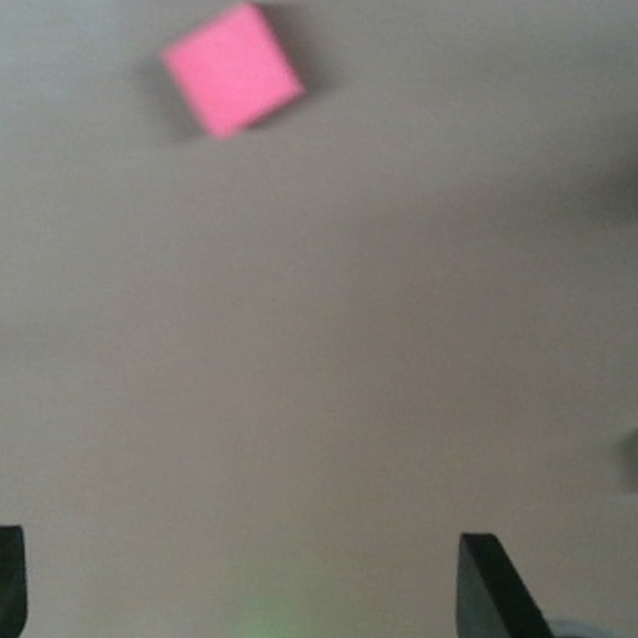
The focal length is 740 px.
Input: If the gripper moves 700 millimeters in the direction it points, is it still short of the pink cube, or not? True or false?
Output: False.
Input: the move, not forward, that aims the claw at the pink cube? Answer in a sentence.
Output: The alignment correction needed for the pink cube in the gripper frame is 23 millimeters left and 168 millimeters up.
